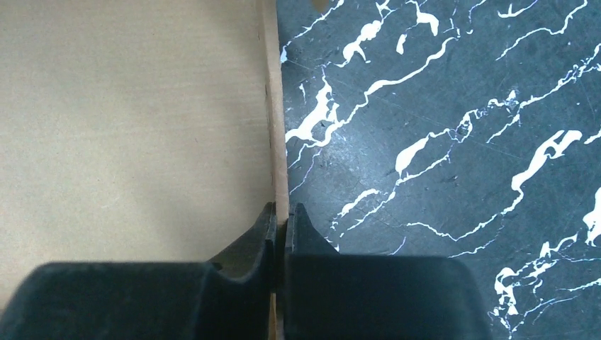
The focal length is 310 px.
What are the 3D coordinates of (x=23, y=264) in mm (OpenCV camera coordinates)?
(-157, 52, 173)

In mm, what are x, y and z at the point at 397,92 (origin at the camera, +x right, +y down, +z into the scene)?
(57, -47, 179)

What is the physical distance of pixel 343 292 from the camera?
32 mm

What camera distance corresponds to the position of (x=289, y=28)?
0.571 ft

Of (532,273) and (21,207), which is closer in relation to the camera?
(21,207)

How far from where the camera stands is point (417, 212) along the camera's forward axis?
18.5cm

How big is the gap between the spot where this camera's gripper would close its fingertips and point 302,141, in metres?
0.048

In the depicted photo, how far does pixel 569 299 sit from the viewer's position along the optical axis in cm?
19.3

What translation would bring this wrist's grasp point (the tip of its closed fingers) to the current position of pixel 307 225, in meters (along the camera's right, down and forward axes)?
(0.010, 0.001, -0.040)

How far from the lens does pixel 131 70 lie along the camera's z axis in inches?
6.56

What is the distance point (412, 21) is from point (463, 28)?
0.030 meters

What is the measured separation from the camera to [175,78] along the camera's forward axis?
0.168 meters

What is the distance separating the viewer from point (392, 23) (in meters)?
0.176

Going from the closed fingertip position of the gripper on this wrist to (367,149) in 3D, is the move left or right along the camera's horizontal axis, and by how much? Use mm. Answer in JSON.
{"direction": "right", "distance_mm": 47}

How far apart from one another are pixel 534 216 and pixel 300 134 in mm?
153

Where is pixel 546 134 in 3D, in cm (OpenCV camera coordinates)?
(14.8, -2.3, 18.4)

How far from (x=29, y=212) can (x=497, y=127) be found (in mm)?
274

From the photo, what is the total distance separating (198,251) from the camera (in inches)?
6.92

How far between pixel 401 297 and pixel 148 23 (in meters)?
0.188

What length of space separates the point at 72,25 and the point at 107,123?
55 millimetres

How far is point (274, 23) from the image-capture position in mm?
167

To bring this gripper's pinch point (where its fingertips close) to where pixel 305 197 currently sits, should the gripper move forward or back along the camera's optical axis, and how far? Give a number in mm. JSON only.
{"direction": "forward", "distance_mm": 33}

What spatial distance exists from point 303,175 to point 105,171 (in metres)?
0.111
